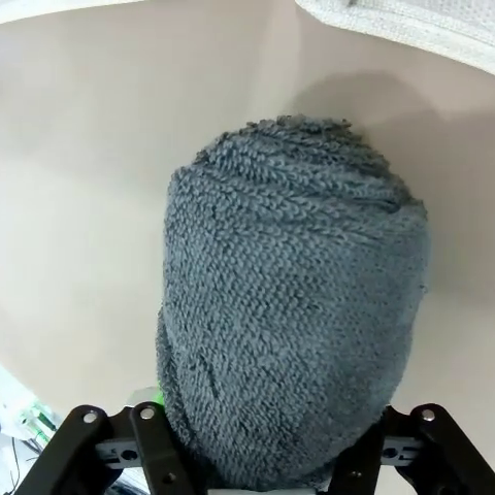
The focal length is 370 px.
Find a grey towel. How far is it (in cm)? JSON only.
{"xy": [296, 241], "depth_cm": 7.4}
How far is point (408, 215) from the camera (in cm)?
8.0
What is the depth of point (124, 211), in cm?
17.9
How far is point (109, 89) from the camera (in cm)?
15.9
